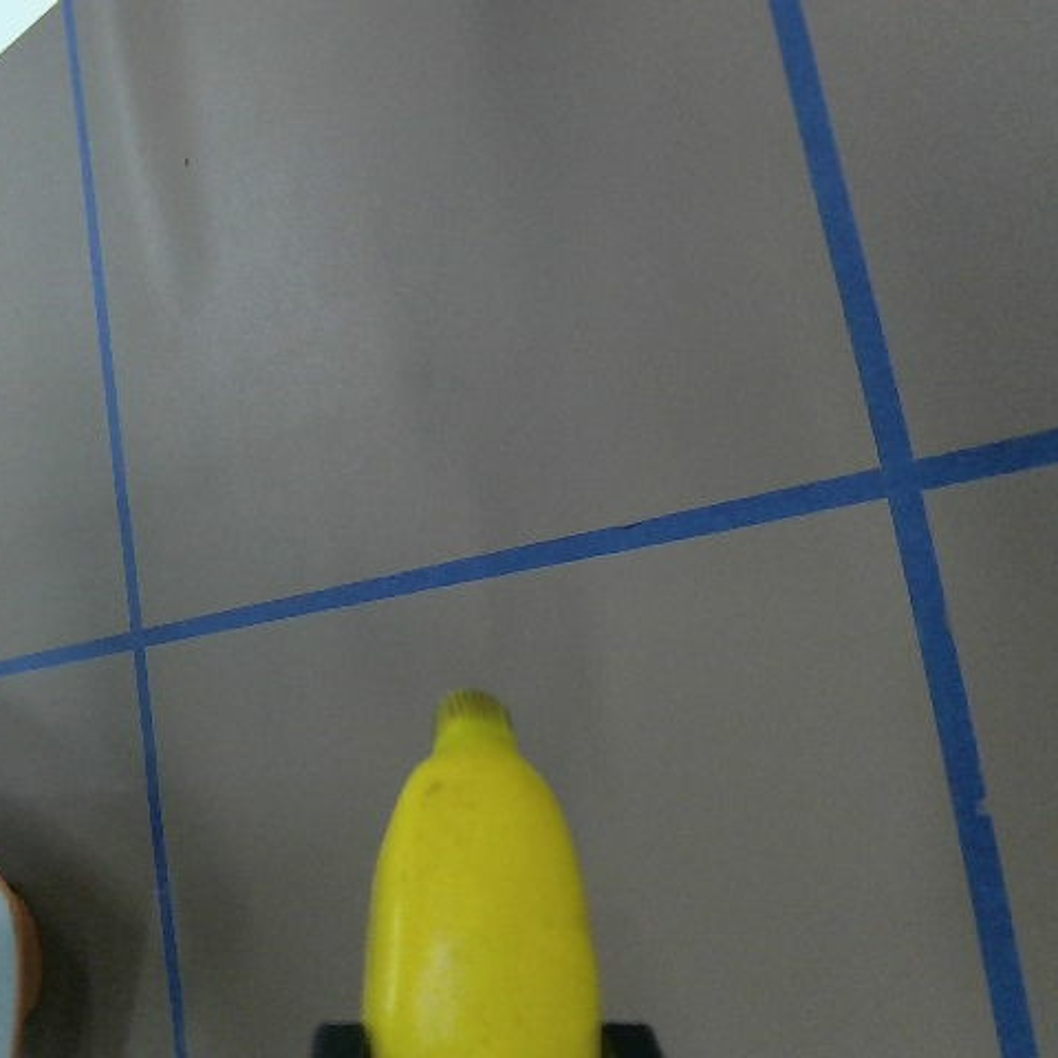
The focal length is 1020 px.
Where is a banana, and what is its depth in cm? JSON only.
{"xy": [479, 953], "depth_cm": 14.6}
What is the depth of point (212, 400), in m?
0.535
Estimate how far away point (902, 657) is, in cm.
32.3
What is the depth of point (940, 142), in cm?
31.9
